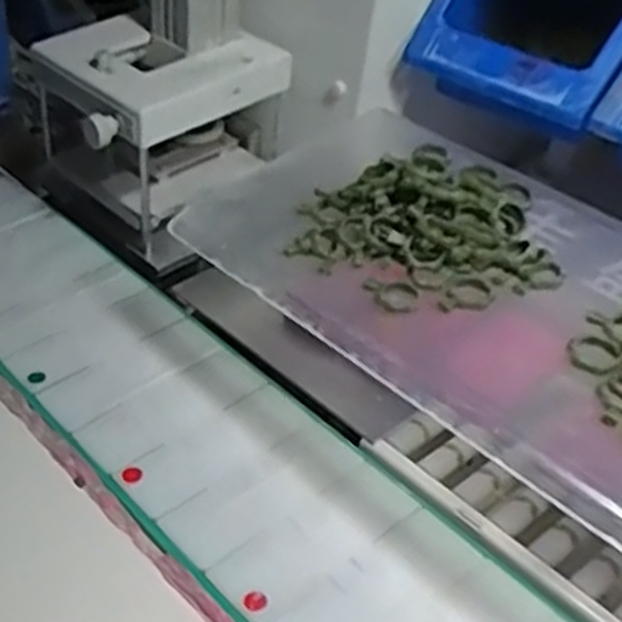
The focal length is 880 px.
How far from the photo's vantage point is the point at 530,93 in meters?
0.53

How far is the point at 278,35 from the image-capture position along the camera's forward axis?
61.3 centimetres

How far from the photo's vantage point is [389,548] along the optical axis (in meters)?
0.43

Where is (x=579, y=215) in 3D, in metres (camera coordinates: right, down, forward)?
(0.133, -0.047, 0.490)

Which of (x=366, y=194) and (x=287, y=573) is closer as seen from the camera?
(x=287, y=573)

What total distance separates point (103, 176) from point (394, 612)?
0.37m

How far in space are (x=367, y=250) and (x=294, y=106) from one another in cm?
21.3

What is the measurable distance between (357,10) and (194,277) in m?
0.19

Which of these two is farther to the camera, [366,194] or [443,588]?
[366,194]

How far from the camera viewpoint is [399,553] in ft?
1.40

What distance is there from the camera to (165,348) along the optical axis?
1.704 ft

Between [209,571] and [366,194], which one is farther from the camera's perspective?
[366,194]

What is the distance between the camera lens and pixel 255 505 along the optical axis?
0.44 meters

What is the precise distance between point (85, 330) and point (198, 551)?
0.17 meters

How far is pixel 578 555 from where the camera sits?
17.73 inches

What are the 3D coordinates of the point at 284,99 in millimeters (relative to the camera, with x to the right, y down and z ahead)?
(-22, -143, 621)

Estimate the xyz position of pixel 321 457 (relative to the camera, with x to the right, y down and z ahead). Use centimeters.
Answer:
(0.4, 7.8, 46.7)

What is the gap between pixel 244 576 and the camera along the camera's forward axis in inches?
15.94

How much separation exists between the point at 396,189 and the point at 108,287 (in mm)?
201

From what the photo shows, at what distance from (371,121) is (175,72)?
0.437 ft

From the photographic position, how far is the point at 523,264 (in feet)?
1.44
